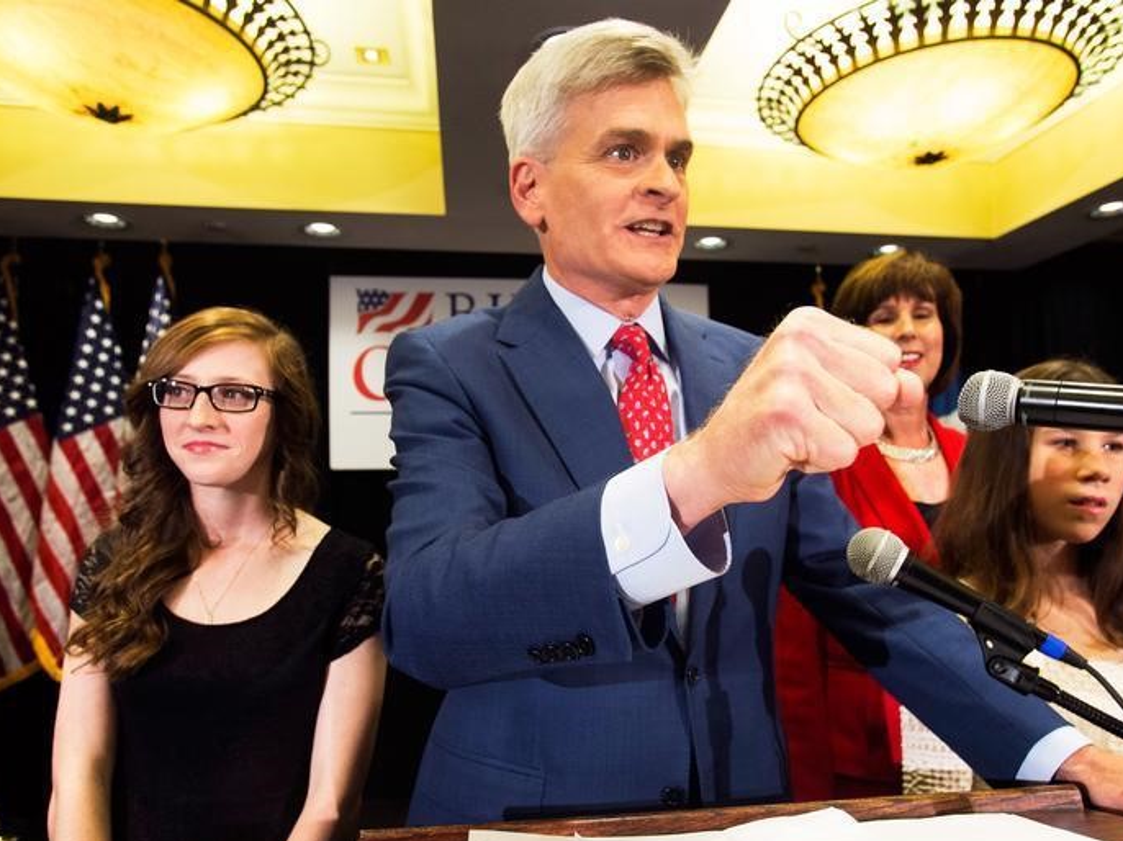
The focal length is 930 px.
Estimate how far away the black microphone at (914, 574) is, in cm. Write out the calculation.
Edges: (849, 540), (1086, 661)
Real span across the line of sight ~ 23.5 cm
Span in pixels = sqrt((1086 - 849)**2 + (661 - 540)**2) = 266 px
Depth = focal length * real span / span in pixels = 930 * 23.5 / 266 = 82.2 cm
